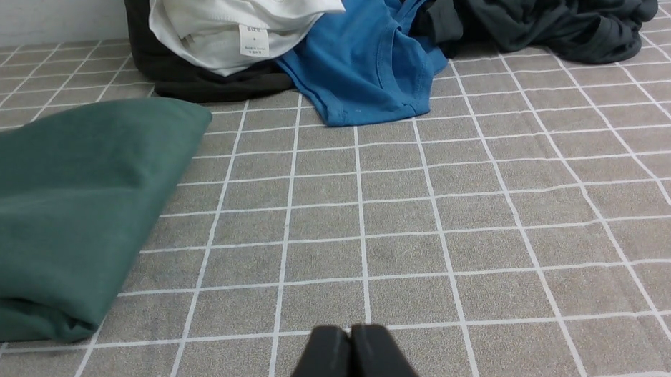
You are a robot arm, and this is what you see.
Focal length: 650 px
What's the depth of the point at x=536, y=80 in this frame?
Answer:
Roughly 0.580 meters
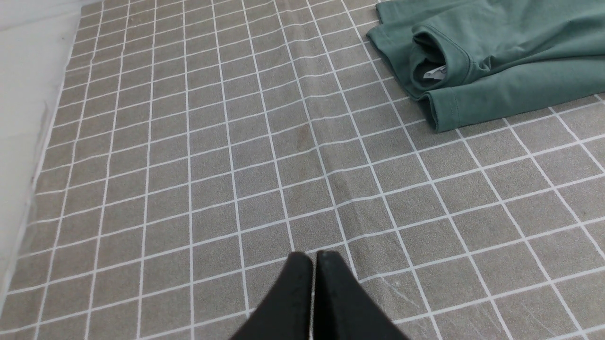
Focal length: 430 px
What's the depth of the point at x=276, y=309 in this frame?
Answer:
Roughly 0.084 meters
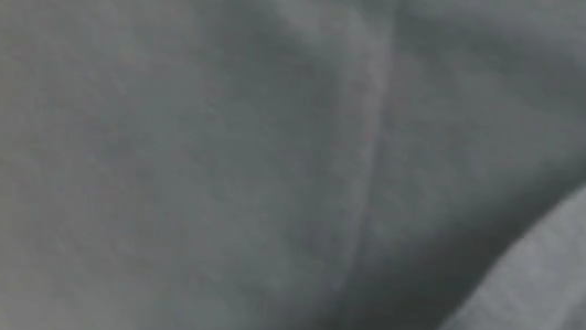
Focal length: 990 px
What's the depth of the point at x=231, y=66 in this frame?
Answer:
Roughly 0.128 meters
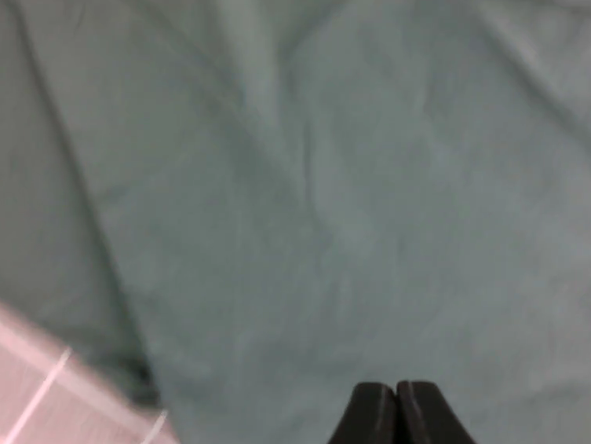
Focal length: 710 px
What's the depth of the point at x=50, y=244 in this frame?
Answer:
Roughly 0.312 meters
